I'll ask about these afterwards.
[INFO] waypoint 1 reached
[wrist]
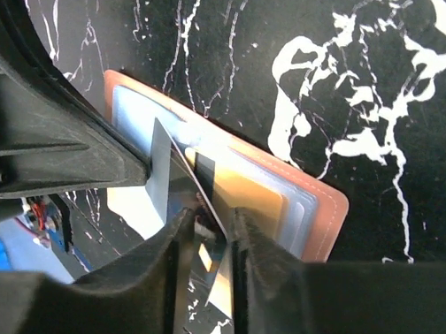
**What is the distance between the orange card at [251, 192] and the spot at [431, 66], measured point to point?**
They're about 3.2 inches apart.

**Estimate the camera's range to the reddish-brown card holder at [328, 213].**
Looks like 5.1 inches.

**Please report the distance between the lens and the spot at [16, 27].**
About 6.8 inches from the camera.

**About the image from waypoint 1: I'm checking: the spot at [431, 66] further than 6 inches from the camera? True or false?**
false

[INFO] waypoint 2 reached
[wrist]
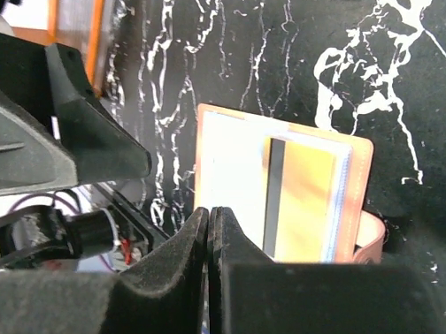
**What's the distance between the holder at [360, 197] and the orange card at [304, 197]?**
Estimated: 1.4 inches.

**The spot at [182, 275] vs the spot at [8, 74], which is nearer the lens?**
Closer: the spot at [182, 275]

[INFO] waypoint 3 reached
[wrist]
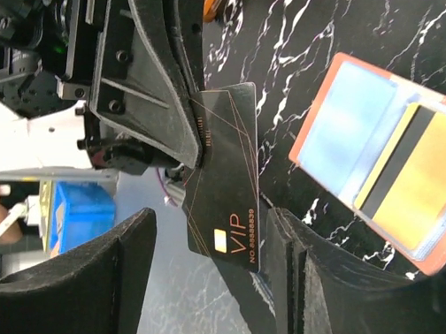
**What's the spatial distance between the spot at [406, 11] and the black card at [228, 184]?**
Straight line: 7.7 inches.

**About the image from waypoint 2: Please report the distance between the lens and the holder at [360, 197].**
It's 7.6 inches away.

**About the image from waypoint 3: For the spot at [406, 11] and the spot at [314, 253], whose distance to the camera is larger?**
Looks like the spot at [406, 11].

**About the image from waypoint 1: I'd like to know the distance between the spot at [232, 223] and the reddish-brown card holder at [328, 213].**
About 1.5 inches, straight-line.

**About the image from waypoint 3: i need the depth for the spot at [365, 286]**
I'd say 2.5 inches.

